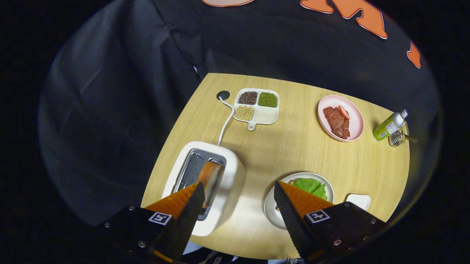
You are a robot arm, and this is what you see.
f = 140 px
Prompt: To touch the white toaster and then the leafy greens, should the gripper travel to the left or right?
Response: right

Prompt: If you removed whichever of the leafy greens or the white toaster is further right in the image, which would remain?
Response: the white toaster

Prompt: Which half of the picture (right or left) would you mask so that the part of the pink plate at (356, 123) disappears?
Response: right

